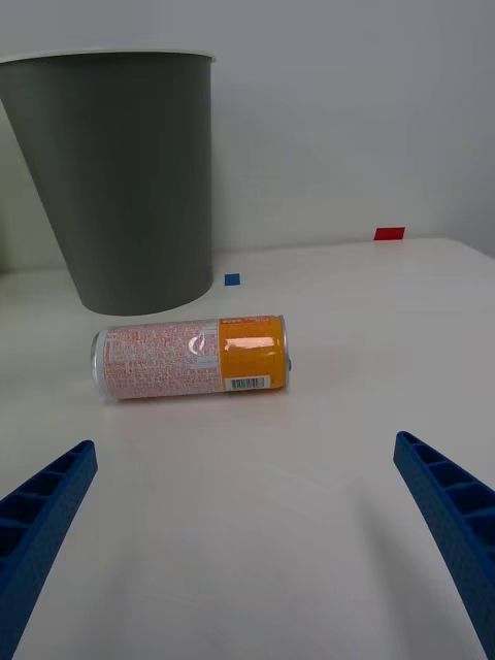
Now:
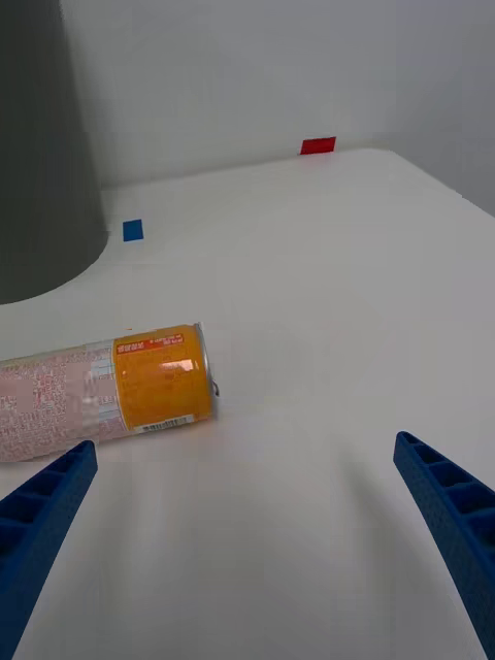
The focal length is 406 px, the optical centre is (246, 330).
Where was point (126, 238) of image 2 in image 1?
[226, 284]
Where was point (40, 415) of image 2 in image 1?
[164, 355]
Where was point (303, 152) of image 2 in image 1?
[376, 238]
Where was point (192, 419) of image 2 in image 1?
[268, 382]
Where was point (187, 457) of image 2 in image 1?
[261, 413]
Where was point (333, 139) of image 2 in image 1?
[403, 229]
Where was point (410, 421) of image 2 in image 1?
[450, 410]
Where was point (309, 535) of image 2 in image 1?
[354, 469]
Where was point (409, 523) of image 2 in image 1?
hidden
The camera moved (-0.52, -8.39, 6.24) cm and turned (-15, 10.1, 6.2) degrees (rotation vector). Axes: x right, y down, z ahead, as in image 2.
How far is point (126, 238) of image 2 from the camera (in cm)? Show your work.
Match in image 1: (226, 284)
Lens distortion: small
Without the rotation = (226, 284) rotated by (15, -10.1, -6.2) degrees = (137, 174)
Parallax in y = 174 - 238 = -64 px
Pixels from centre = 174 - 330 = -156 px
Depth = (focal length * move down - pixels from centre * move ahead) / parallax = (406 * (-8.39) - (-156) * 6.24) / (-64) = (-3406.34 - (-973.44)) / (-64) = -2432.9 / (-64) = 38.0 cm
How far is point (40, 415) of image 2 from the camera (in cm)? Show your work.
Match in image 1: (164, 355)
Lens distortion: small
Without the rotation = (164, 355) rotated by (15, -10.1, -6.2) degrees = (81, 260)
Parallax in y = 260 - 415 = -155 px
Pixels from centre = 260 - 330 = -70 px
Depth = (focal length * move down - pixels from centre * move ahead) / parallax = (406 * (-8.39) - (-70) * 6.24) / (-155) = (-3406.34 - (-436.8)) / (-155) = -2969.54 / (-155) = 19.2 cm
